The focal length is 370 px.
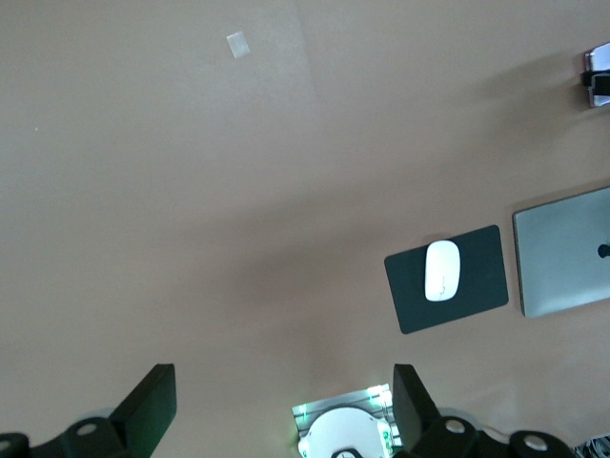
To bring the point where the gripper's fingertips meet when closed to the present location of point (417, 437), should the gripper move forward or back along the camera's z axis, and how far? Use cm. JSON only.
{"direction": "back", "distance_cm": 5.0}

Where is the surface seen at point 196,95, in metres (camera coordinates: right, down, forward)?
(-0.164, -0.203, 0.544)

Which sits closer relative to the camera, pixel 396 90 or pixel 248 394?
pixel 396 90

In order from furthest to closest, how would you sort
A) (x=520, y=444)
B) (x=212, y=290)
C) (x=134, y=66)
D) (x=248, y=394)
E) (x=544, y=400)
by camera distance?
(x=544, y=400) > (x=248, y=394) > (x=212, y=290) > (x=134, y=66) > (x=520, y=444)

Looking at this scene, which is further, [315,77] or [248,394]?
[248,394]

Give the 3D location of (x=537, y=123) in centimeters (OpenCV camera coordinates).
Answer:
(36.6, -17.5, 58.5)

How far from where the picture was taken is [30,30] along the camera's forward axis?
0.505m

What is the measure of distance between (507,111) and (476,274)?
279 millimetres

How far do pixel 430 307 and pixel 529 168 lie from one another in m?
0.290

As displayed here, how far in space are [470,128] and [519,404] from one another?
0.580 m

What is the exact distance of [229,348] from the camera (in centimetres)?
67.8

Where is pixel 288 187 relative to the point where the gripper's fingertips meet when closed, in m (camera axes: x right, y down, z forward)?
(-0.021, -0.135, 0.429)

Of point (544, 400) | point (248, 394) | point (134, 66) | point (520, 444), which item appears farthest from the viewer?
point (544, 400)

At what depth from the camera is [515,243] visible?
0.647 metres

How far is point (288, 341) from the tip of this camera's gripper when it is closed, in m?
0.534

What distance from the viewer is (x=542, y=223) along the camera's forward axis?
632 mm

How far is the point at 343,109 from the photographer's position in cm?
56.2

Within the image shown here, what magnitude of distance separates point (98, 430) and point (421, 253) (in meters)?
0.597

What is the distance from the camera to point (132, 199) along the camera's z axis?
584 millimetres

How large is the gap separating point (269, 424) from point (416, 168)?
56.8 cm

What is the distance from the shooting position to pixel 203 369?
2.258ft

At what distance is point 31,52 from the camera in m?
0.514

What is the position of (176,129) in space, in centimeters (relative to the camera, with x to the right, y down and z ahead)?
(-19.8, -15.7, 55.6)

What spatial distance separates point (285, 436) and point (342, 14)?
76.6 centimetres

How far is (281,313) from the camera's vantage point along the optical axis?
0.662m

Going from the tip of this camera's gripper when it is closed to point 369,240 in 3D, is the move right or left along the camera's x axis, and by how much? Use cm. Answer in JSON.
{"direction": "right", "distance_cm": 11.5}

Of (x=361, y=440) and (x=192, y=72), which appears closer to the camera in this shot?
(x=192, y=72)
